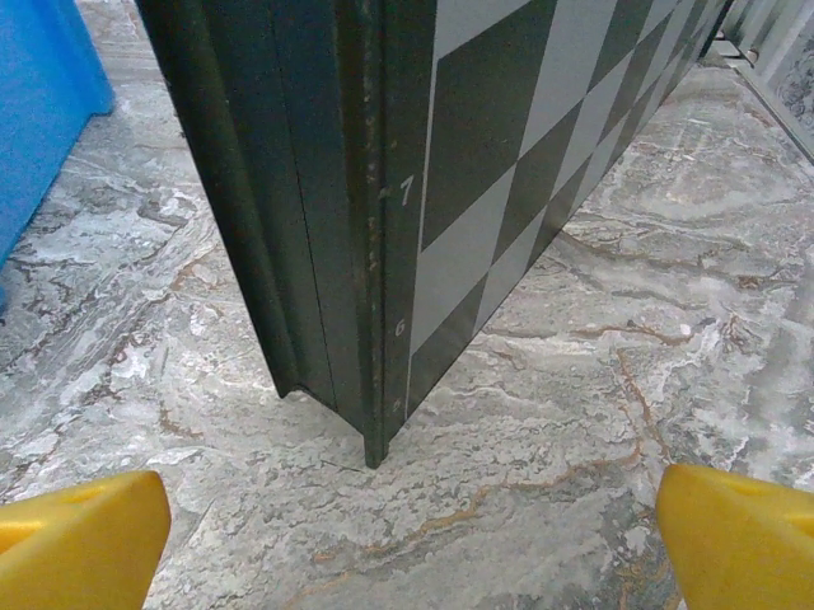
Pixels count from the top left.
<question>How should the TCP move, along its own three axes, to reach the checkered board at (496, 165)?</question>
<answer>right 0.7 inches, up 2.1 inches and forward 1.7 inches</answer>
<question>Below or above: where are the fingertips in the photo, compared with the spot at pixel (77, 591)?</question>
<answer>above</answer>
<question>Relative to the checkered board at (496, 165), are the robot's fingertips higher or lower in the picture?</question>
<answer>lower</answer>
